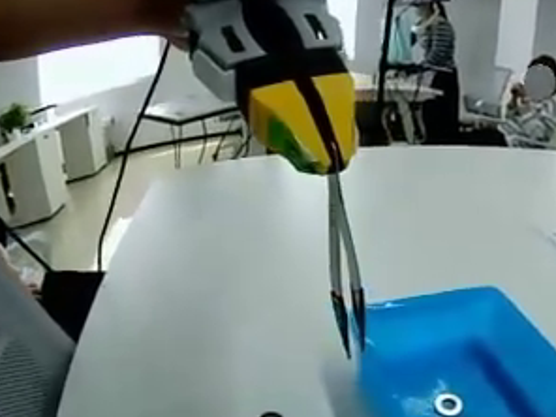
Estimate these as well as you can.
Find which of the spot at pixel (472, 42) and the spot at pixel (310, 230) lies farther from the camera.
the spot at pixel (472, 42)

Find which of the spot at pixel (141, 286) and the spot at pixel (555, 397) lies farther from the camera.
the spot at pixel (141, 286)

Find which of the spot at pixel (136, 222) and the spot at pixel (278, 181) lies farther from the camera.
the spot at pixel (278, 181)

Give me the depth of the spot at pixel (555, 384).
186 mm

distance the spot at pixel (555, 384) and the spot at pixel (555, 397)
9 mm

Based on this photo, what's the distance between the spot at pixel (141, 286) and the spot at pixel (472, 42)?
4449 mm

